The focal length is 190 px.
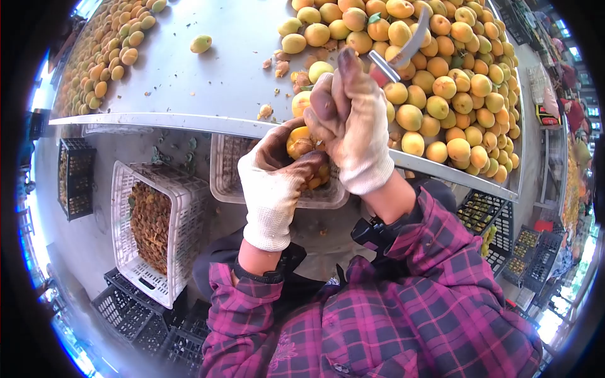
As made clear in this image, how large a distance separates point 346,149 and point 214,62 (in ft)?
1.134

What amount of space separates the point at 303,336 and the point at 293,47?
46.5 cm

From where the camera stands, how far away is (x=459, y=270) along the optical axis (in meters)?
0.171

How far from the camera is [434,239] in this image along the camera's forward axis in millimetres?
205

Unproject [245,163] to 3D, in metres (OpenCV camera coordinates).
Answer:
(-0.074, -0.022, 0.203)

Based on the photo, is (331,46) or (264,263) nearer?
(264,263)

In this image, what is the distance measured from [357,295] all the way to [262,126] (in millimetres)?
294

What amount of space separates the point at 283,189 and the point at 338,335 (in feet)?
0.606

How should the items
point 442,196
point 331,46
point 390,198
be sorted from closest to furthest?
point 390,198, point 442,196, point 331,46

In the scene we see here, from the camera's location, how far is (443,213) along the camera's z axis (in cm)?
20.9

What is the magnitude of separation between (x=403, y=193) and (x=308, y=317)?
0.740ft

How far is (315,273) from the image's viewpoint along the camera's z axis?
2.609 feet

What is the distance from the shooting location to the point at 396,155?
11.88 inches

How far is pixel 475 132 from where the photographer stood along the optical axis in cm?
30.5

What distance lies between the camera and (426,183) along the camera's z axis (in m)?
0.290

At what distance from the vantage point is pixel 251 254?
20.7 cm

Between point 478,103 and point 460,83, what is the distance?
7.8 cm

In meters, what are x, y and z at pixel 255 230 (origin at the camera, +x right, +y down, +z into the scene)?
(-0.064, 0.053, 0.202)

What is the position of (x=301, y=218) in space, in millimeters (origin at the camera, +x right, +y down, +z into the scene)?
(-52, 147, 790)

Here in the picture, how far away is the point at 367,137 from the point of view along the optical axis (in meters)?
0.167

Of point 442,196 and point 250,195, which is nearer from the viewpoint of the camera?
point 250,195

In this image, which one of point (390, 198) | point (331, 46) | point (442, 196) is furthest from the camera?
point (331, 46)
